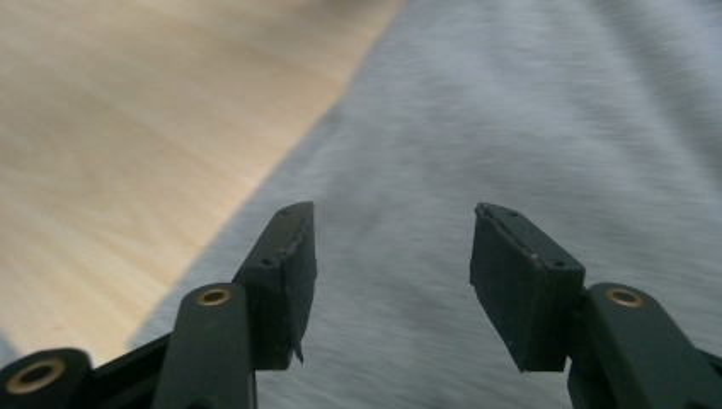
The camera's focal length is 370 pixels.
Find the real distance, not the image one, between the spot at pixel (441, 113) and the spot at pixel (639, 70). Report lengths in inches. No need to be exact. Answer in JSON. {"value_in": 4}
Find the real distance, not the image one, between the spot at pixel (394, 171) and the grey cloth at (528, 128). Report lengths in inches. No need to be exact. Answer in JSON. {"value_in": 3}
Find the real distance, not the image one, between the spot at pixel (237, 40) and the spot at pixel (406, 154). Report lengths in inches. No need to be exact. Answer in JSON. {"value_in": 6}
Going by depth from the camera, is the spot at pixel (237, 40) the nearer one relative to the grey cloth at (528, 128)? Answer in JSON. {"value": false}
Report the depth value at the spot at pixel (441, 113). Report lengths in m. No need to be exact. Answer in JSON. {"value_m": 0.19}
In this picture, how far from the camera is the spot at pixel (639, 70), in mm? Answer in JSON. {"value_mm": 193}
